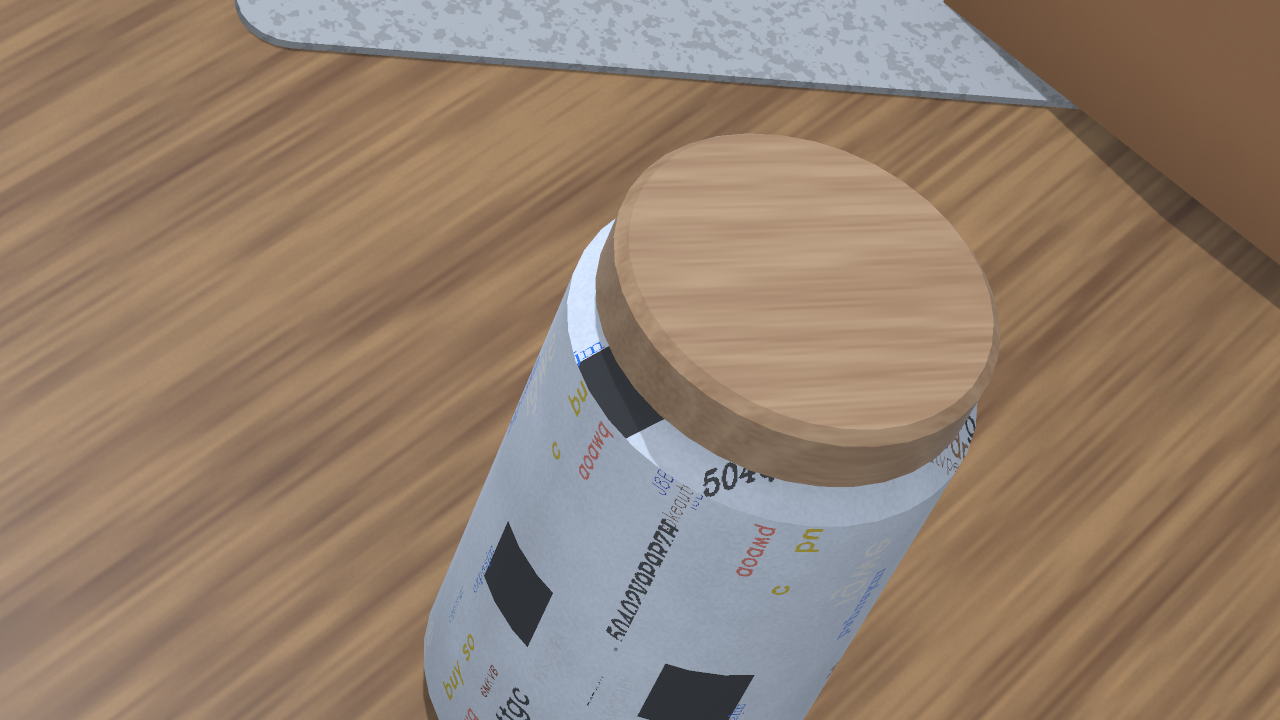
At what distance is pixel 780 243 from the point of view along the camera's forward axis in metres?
0.50

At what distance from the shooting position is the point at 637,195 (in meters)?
0.50

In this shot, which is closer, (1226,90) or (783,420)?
(783,420)

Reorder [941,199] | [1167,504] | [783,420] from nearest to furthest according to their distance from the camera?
[783,420], [1167,504], [941,199]

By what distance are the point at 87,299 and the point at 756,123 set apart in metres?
0.18

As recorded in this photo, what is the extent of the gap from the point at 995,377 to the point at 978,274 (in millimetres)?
175

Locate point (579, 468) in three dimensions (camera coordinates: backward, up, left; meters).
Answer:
(-0.502, -0.018, 0.010)

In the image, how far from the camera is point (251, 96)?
2.195 feet

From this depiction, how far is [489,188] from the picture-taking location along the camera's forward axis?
673 millimetres

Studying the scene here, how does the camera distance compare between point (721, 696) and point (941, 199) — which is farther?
point (941, 199)

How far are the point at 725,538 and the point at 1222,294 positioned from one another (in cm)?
26.8

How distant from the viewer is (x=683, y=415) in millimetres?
482

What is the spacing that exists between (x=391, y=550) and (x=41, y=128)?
12.8 cm

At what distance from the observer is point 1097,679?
63.3 cm

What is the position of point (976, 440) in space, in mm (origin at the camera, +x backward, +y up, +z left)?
(-667, -18, -76)

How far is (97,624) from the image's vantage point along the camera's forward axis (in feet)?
1.86

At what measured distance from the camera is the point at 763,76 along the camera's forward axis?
0.72 meters

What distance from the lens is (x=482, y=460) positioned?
621 mm

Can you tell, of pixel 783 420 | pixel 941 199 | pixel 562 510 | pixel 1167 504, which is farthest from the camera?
pixel 941 199

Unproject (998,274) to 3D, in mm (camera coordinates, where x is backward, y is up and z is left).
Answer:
(-704, 20, -86)

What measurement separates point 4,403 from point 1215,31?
30.4cm

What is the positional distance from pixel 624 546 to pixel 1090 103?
286 mm

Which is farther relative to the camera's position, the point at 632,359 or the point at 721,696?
the point at 721,696
